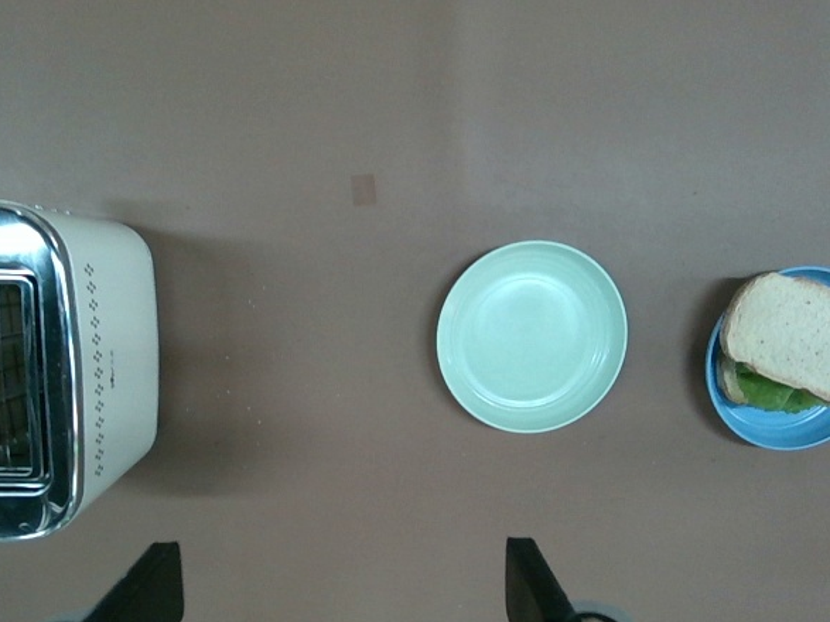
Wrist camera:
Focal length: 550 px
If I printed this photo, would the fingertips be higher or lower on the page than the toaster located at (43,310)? lower
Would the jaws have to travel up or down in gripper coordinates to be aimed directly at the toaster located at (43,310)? up
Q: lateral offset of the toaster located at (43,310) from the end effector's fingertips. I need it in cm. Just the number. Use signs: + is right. -22.6
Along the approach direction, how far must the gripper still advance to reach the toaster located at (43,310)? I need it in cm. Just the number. 22.1
